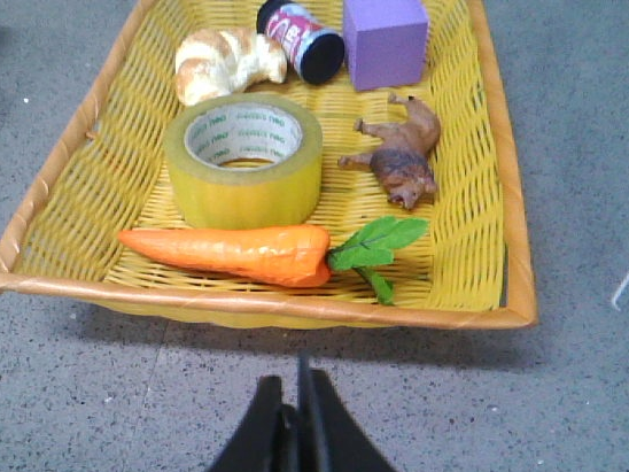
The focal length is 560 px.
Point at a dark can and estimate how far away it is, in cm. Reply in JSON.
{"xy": [312, 46], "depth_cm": 47.2}
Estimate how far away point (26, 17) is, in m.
0.615
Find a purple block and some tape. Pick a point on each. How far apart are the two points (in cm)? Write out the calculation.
Purple block: pixel (386, 33), depth ~ 45.8 cm
Tape: pixel (266, 132), depth ~ 42.6 cm
Offset across the image ~ 12.8 cm
Depth offset = 45.8 - 42.6 = 3.2 cm
Straight-line distance = sqrt(offset across the image**2 + depth offset**2) = sqrt(12.8**2 + 3.2**2) = 13.2 cm
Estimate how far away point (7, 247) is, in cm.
31.1
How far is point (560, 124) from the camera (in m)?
0.480
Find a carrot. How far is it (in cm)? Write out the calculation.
Position in the image: (281, 255)
Edges: (145, 255), (325, 255)
Size in the image = 325 - 145 = 180 px
Physical size ~ 11.7 cm
Depth = focal length * physical size / size in the image = 560 * 11.7 / 180 = 36.4 cm
